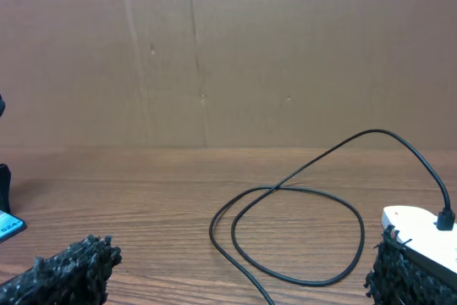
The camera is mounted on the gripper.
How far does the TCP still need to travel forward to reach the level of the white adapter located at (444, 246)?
13.7 centimetres
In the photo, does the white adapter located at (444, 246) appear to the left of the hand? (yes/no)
no
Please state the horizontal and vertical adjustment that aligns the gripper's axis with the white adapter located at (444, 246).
right: 19.7 centimetres; down: 12.7 centimetres
